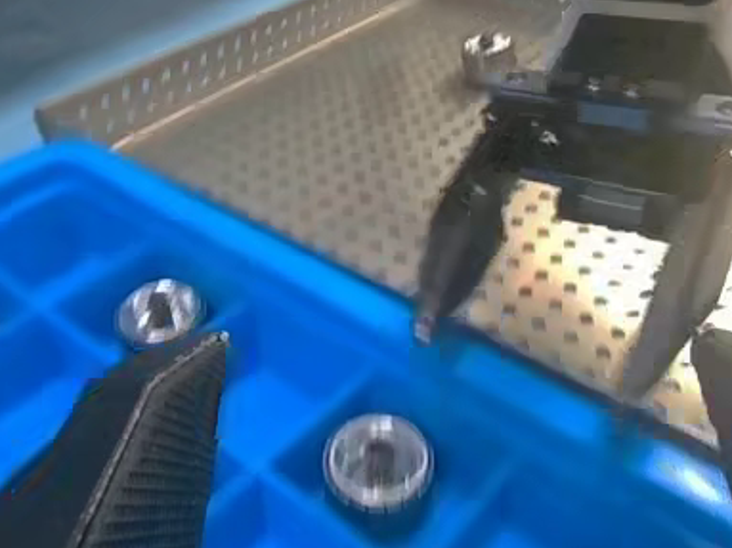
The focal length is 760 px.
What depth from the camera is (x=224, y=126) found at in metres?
0.456

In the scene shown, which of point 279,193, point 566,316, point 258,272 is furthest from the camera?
point 279,193

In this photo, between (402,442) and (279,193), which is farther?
(279,193)

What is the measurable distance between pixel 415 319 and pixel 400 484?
50mm

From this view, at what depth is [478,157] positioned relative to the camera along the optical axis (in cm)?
21.7

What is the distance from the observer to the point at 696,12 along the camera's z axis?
0.186m

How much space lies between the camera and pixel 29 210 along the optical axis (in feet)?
1.015

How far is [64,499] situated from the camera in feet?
0.216

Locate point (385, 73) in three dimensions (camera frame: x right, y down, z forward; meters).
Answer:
(0.013, -0.135, 0.509)

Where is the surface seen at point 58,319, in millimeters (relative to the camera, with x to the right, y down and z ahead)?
(-109, 17, 267)

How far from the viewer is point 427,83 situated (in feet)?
1.633

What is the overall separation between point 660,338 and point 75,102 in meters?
0.349

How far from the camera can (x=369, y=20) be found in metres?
0.580

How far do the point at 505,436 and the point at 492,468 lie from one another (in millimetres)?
15

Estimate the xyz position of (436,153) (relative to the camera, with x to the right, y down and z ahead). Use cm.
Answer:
(4.0, -6.8, 42.5)

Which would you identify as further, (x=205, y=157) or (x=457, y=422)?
(x=205, y=157)

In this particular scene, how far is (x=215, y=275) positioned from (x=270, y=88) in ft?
0.803

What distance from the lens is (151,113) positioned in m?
0.453

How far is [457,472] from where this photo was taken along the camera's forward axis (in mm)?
236

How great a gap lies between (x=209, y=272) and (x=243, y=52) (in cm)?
25.6

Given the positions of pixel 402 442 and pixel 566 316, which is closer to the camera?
pixel 402 442

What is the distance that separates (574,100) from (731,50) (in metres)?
0.041

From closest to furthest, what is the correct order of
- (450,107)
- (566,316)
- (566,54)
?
(566,54), (566,316), (450,107)
